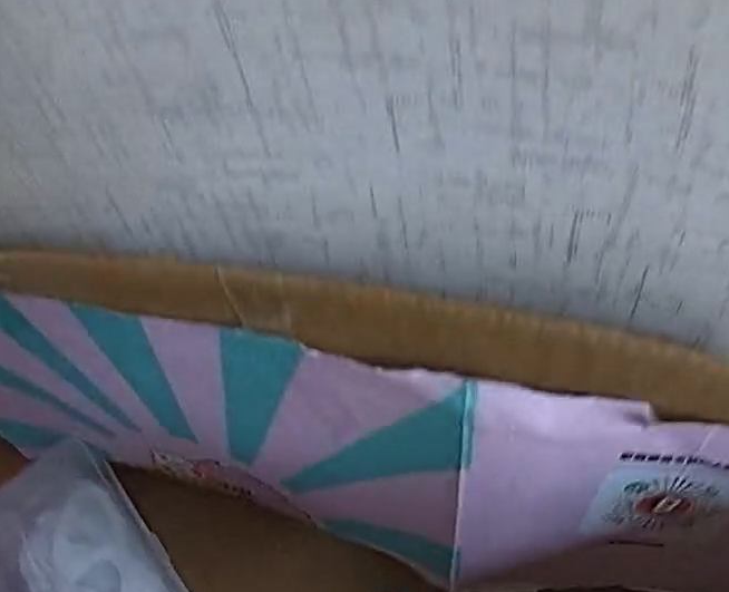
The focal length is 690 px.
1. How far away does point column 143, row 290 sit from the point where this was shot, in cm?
12.2 centimetres
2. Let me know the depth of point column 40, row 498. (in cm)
17.4 centimetres
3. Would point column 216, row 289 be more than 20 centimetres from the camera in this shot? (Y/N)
N
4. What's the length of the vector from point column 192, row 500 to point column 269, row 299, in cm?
9.1 centimetres
